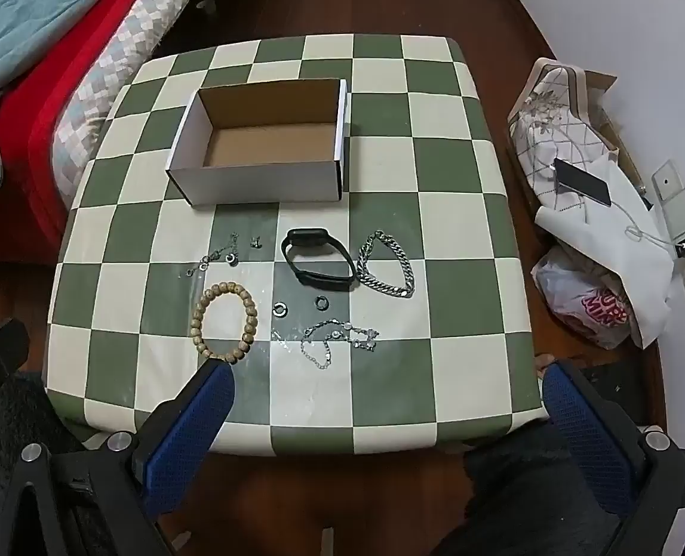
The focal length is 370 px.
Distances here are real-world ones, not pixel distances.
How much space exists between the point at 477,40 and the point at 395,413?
132.5 cm

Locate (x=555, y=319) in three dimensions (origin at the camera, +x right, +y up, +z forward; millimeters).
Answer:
(473, -100, 725)

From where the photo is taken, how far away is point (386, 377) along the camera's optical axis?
31.3 centimetres

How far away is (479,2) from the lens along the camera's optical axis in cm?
117.4

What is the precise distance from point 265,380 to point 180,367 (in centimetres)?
8.7

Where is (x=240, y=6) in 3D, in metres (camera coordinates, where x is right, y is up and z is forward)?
(-0.469, 1.116, 1.191)

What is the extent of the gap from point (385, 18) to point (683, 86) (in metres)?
1.054

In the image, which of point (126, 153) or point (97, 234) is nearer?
point (97, 234)

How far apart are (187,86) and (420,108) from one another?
33.1cm

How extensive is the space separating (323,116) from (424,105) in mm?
128

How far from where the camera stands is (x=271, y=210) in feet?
1.220

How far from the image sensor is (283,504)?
2.079 ft

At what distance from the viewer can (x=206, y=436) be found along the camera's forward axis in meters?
0.092

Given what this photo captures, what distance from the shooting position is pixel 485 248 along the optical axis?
1.143ft

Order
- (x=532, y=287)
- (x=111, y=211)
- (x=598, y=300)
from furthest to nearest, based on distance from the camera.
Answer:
(x=532, y=287), (x=598, y=300), (x=111, y=211)

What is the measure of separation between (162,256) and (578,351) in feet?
2.682

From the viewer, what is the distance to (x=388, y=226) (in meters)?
0.360

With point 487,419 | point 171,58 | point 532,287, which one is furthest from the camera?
point 532,287

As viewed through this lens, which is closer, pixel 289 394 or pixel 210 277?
pixel 289 394

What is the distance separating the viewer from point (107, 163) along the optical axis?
410 mm

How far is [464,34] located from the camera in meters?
1.084

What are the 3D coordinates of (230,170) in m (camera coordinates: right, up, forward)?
(-0.105, 0.097, 0.320)

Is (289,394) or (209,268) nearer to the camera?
(289,394)
